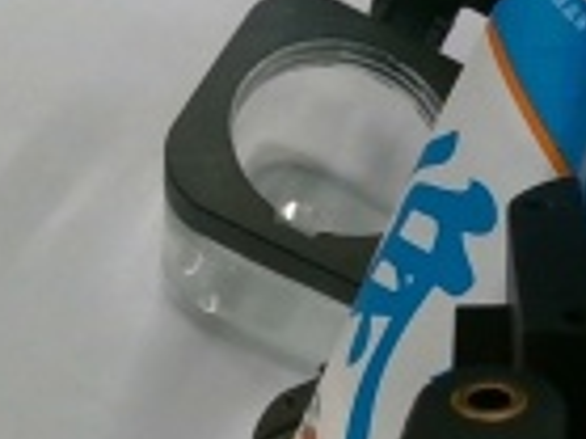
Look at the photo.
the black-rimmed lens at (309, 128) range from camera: 324 mm
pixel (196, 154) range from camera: 226 mm
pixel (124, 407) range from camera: 281 mm
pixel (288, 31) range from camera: 245 mm
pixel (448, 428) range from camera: 71 mm
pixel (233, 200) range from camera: 222 mm
